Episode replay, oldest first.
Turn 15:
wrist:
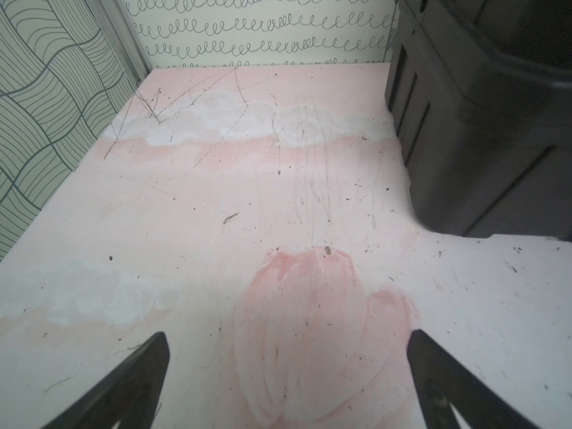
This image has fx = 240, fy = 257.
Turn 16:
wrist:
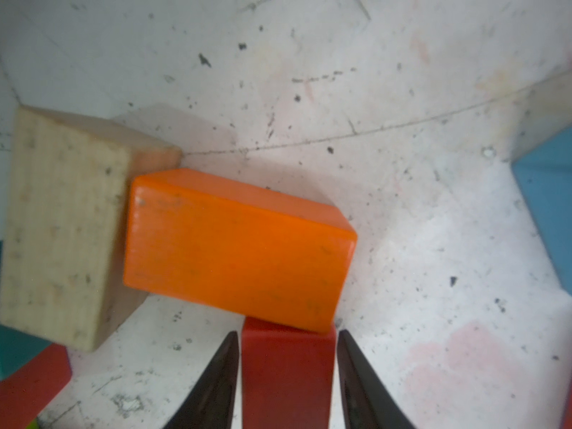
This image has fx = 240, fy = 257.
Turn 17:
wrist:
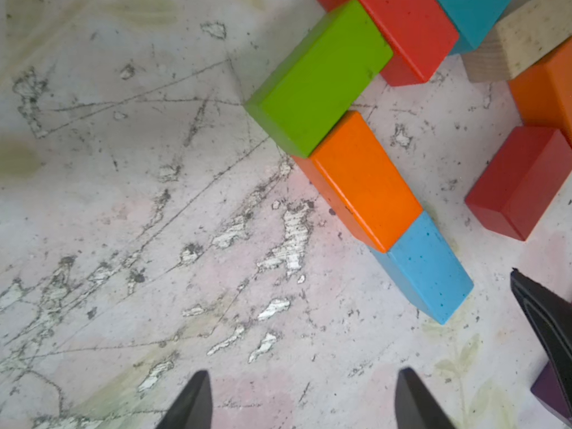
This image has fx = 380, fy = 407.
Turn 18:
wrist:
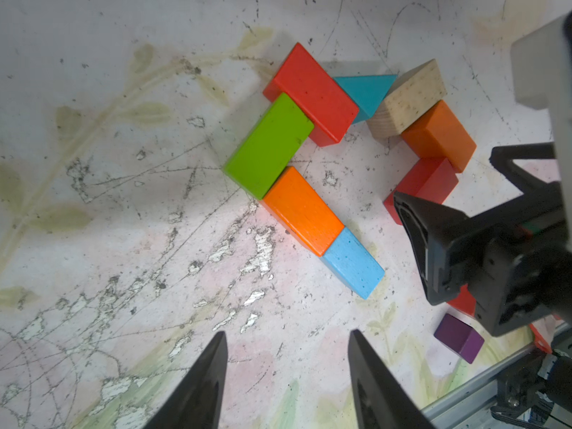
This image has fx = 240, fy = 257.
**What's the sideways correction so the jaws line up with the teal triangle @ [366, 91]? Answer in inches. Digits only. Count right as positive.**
2.2

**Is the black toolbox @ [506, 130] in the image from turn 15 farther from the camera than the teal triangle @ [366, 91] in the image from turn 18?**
No

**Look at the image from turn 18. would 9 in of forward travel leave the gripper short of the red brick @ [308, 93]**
No

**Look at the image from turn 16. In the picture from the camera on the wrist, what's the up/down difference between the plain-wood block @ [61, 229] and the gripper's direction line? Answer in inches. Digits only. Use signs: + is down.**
-2.2

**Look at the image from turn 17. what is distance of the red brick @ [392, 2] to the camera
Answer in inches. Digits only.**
6.5

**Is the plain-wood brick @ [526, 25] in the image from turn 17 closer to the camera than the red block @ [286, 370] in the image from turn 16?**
No

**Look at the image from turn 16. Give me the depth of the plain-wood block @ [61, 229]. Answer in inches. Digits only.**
2.5

